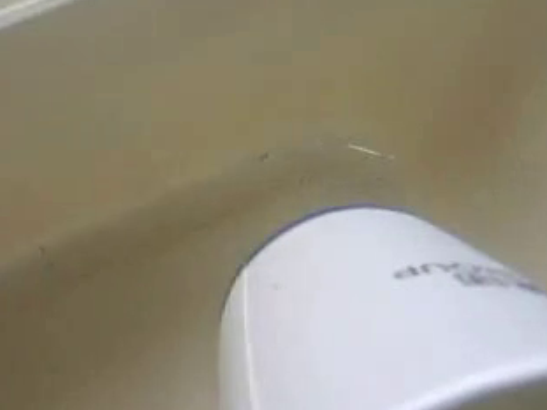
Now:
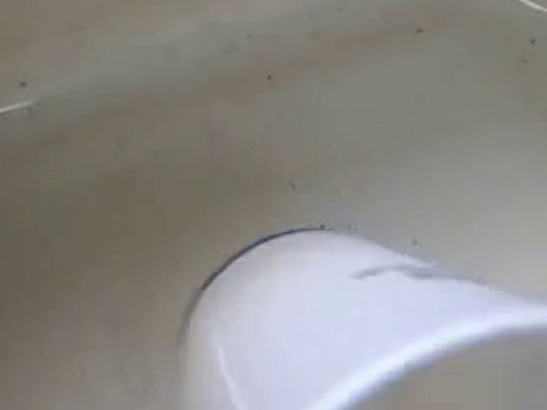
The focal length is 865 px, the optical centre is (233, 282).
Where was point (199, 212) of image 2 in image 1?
[181, 318]
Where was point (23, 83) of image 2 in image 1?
[51, 244]
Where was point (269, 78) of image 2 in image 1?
[220, 221]
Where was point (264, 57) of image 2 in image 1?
[214, 208]
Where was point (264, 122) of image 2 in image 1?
[220, 251]
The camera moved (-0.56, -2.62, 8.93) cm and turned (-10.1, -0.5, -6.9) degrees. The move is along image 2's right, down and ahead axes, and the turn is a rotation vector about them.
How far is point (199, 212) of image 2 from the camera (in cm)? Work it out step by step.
Same point in image 1: (181, 318)
Lens distortion: small
Corrected for the turn = (181, 318) rotated by (10.1, 0.5, 6.9) degrees = (193, 159)
Disparity in y = 159 - 212 = -53 px
Pixels from centre = 159 - 282 = -123 px
Depth = (focal length * move down - pixels from centre * move ahead) / disparity = (865 * (-2.62) - (-123) * 8.93) / (-53) = (-2266.3 - (-1098.39)) / (-53) = -1167.91 / (-53) = 22.0 cm
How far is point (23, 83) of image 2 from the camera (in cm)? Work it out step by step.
Same point in image 1: (51, 244)
Lens distortion: small
Corrected for the turn = (51, 244) rotated by (10.1, 0.5, 6.9) degrees = (70, 67)
Disparity in x = 70 - 23 = 47 px
Pixels from centre = 70 - 233 = -163 px
Depth = (focal length * move right - pixels from centre * move ahead) / disparity = (865 * (-0.56) - (-163) * 8.93) / 47 = (-484.4 - (-1455.59)) / 47 = 971.19 / 47 = 20.7 cm
